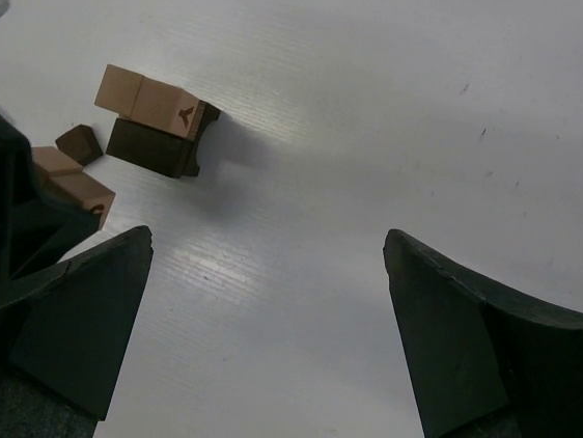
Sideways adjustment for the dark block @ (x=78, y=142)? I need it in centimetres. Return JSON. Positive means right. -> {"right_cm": -17.0}
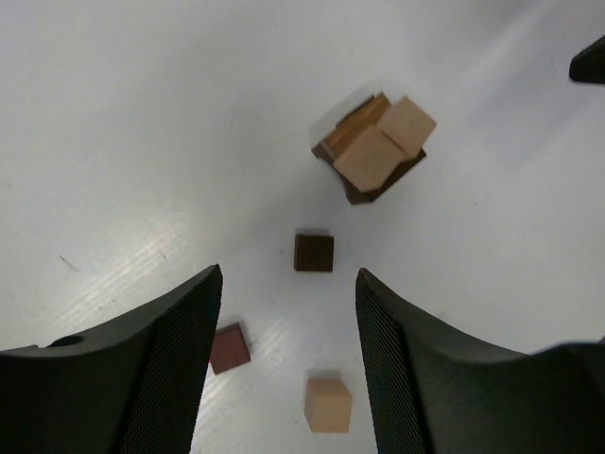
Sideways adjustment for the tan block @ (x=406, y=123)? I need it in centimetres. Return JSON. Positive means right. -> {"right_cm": 7.4}
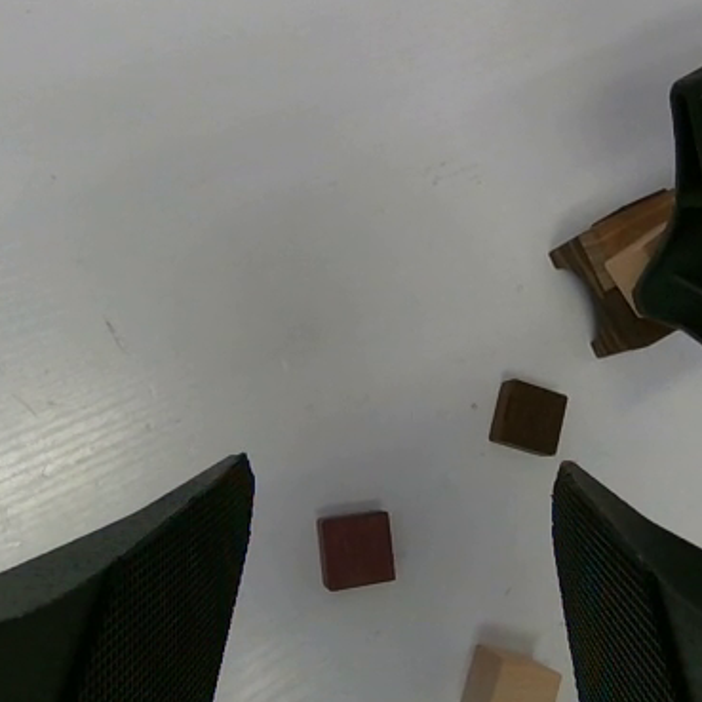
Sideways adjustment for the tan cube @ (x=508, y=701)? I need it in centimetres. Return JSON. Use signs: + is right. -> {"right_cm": 4.0}
